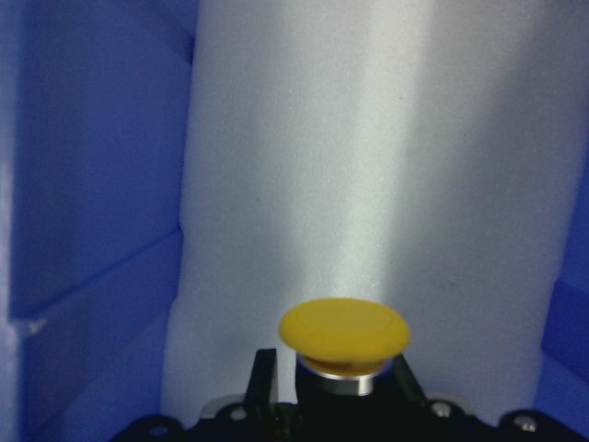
How wide does the hand have to open to take the yellow button?
4.4 cm

